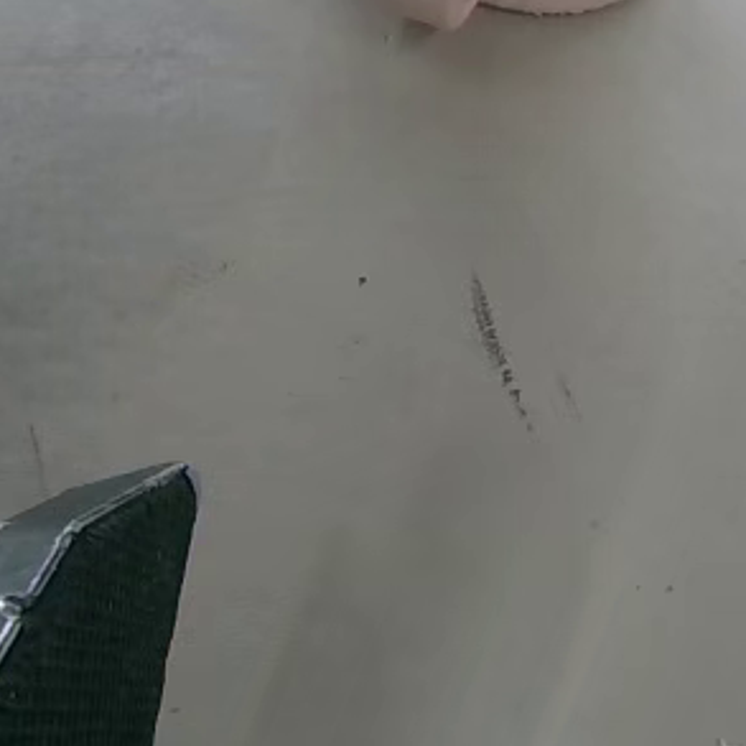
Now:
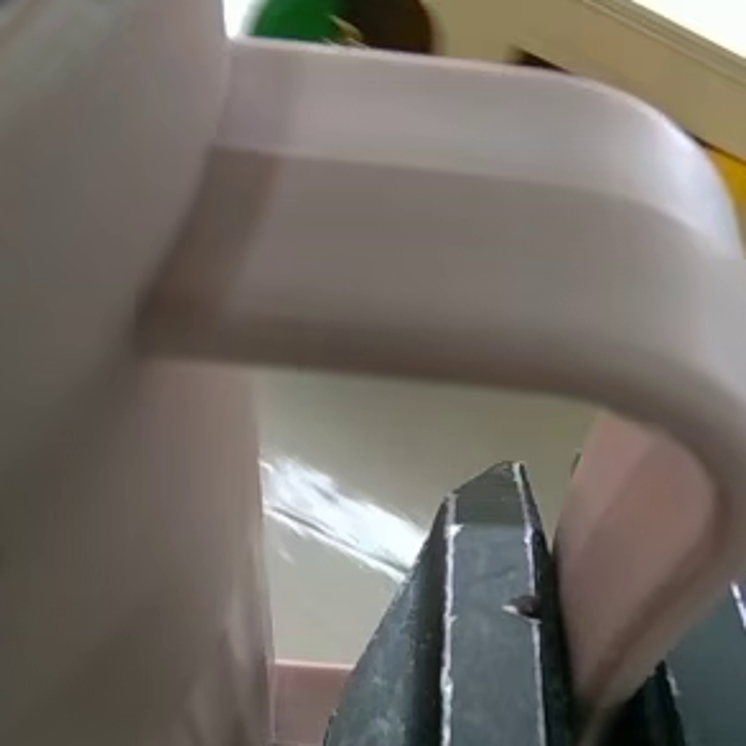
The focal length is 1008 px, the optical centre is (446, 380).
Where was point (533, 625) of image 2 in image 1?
on the gripper
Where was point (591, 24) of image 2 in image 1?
out of view
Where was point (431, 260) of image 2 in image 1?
out of view
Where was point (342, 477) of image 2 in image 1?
out of view
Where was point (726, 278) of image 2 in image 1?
out of view
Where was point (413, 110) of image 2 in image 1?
out of view
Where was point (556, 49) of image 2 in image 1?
out of view
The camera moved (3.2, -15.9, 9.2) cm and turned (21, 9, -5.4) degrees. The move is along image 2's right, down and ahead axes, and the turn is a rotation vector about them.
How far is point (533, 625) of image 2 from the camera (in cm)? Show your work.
Same point in image 1: it moves with the camera, so can't triangulate
Depth ≈ 6.8 cm
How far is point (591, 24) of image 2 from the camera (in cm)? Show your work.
Same point in image 1: out of view, so can't triangulate
Depth ≈ 37.8 cm
